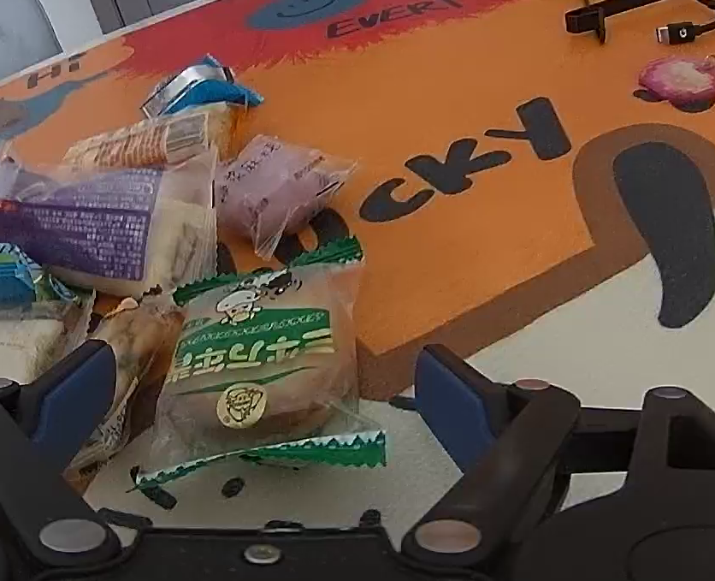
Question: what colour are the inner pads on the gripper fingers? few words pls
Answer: dark blue

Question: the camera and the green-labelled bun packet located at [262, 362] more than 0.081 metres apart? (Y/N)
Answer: Y.

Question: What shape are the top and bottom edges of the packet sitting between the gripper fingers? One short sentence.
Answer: They're zigzag, with small saw-like teeth.

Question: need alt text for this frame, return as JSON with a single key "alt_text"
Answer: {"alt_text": "Wrist-camera view of a two-finger gripper over a pile of wrapped snacks on a brightly painted tabletop with cartoon art and lettering."}

